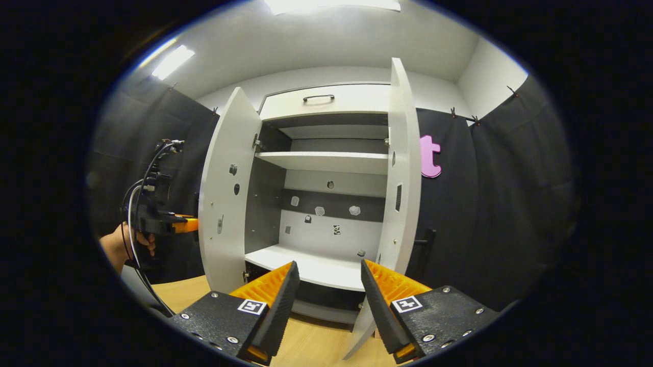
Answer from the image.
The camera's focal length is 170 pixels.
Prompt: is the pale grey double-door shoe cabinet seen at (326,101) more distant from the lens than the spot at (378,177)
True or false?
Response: false

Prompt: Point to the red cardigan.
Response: I can't find the red cardigan in this picture.

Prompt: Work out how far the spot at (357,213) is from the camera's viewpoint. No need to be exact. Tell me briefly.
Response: In this image, the depth of the spot at (357,213) is roughly 771 mm.

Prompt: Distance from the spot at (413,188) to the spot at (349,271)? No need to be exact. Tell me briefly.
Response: The real-world distance between the spot at (349,271) and the spot at (413,188) is approximately 604 mm.

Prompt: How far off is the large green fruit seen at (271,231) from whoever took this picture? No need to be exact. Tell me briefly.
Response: I can't tell, because I don't see any large green fruit.

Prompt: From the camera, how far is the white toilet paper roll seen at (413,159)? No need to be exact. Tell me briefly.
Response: This image doesn't seem to have a white toilet paper roll in it.

